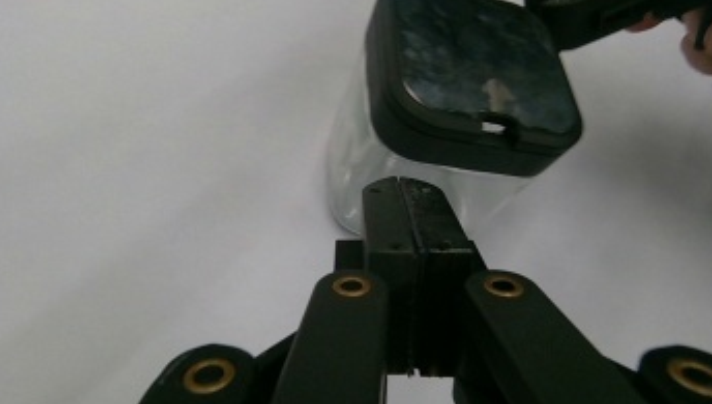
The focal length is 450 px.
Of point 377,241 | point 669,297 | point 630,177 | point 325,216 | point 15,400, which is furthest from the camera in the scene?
point 630,177

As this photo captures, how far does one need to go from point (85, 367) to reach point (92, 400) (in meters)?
0.011

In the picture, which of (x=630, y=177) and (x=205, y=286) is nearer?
(x=205, y=286)

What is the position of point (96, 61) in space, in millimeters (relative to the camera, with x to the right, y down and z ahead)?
(-126, -68, 218)

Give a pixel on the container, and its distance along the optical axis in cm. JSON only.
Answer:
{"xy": [475, 63], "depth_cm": 15.2}

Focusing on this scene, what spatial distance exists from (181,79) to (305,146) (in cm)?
7.1

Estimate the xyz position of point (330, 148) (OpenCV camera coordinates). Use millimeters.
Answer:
(-13, -27, 224)

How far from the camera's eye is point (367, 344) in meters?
0.061

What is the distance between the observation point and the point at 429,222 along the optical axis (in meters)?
0.093

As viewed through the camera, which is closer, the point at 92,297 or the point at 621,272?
the point at 92,297

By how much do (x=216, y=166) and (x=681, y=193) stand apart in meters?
0.285

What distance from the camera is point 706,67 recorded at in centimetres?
23.2

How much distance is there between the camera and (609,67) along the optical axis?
1.108 feet

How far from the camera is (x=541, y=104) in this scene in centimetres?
15.0

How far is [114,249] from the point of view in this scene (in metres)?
0.175

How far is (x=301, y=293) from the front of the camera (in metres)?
0.187

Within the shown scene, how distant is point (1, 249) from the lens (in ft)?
0.539

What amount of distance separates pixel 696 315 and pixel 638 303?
0.037 m
